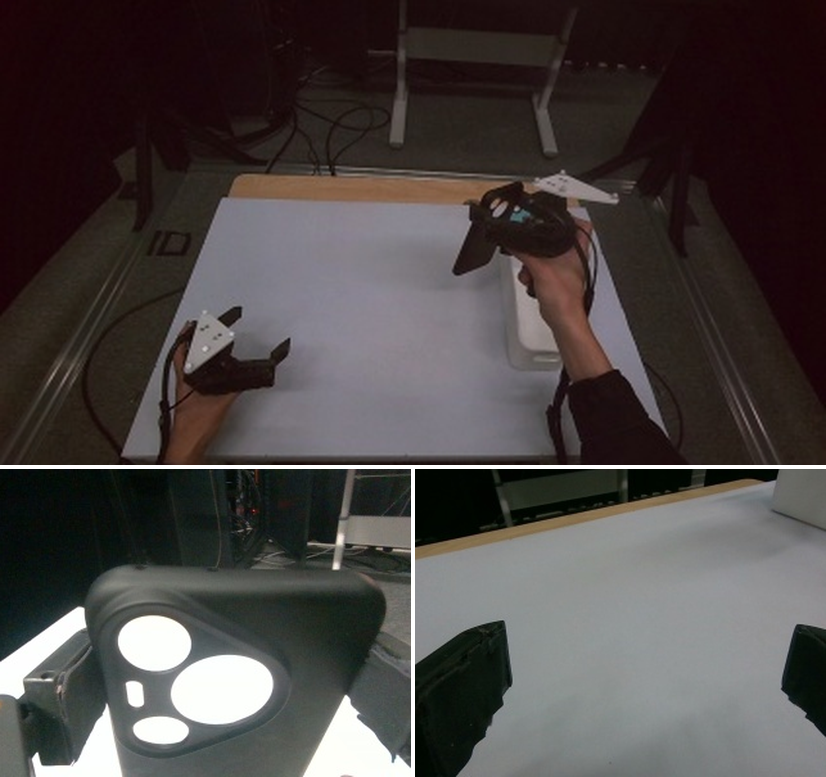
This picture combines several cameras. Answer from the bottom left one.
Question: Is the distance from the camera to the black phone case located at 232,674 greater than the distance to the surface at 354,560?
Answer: no

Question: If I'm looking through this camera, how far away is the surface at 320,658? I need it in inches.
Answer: about 3.1 in

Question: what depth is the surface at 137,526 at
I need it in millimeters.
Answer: about 1483 mm

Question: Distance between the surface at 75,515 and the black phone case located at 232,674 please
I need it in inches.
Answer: about 55.3 in

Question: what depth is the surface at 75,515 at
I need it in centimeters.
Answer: about 124.5 cm

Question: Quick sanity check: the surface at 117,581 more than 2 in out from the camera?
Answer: yes

